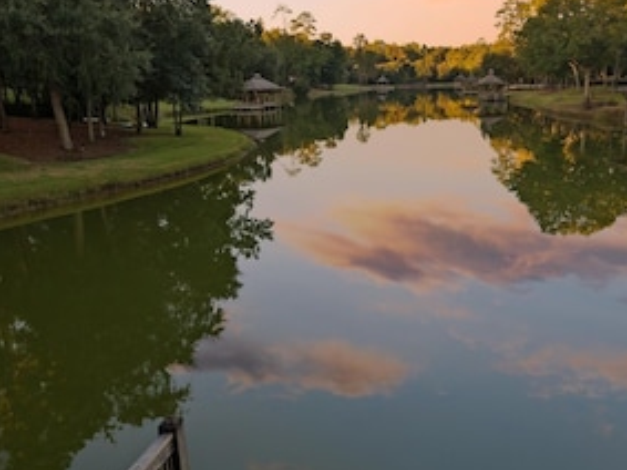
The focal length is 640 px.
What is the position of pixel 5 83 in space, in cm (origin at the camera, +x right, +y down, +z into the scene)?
(-1566, -784, 3517)

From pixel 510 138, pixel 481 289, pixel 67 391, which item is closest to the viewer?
pixel 67 391

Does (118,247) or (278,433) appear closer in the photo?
(278,433)

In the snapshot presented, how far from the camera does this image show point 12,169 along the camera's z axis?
25.7m

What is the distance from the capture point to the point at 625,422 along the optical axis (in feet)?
25.3

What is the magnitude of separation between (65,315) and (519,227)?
11.8m

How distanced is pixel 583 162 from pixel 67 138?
76.2 feet

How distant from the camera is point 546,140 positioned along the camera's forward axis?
36.9m

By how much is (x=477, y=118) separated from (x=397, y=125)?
28.2 feet

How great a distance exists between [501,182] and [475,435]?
59.8ft

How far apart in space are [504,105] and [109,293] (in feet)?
201

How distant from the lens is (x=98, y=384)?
9.75m

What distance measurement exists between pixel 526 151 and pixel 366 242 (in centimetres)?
1909

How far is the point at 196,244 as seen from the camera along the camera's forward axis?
57.2 feet

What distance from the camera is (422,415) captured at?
822 centimetres

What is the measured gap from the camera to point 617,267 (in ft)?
45.5

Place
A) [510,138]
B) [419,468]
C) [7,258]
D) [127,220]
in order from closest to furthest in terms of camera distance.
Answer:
1. [419,468]
2. [7,258]
3. [127,220]
4. [510,138]

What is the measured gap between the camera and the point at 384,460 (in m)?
7.34

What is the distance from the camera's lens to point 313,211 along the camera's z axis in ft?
68.3

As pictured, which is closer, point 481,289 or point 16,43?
point 481,289

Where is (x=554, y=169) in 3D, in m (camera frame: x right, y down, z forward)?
(10.66, -2.87, 26.81)

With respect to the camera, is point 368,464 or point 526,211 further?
point 526,211

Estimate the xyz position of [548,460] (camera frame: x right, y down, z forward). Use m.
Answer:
(2.75, 2.61, 7.06)
